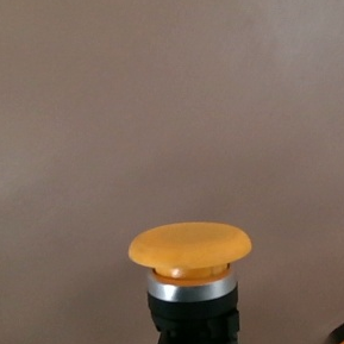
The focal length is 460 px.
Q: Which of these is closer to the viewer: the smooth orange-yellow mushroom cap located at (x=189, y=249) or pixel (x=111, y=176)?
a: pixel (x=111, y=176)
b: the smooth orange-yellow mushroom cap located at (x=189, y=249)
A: b: the smooth orange-yellow mushroom cap located at (x=189, y=249)
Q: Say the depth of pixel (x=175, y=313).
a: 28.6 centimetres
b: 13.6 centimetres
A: b: 13.6 centimetres
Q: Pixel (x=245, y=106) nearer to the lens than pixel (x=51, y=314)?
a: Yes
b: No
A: a: Yes
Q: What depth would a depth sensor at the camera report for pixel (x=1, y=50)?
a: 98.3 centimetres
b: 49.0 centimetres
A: b: 49.0 centimetres
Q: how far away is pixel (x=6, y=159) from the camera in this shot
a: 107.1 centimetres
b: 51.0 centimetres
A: b: 51.0 centimetres
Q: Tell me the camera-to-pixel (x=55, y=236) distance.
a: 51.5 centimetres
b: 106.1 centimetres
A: a: 51.5 centimetres
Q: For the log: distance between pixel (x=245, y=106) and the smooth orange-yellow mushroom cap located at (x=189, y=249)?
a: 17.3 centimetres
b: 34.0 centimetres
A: b: 34.0 centimetres
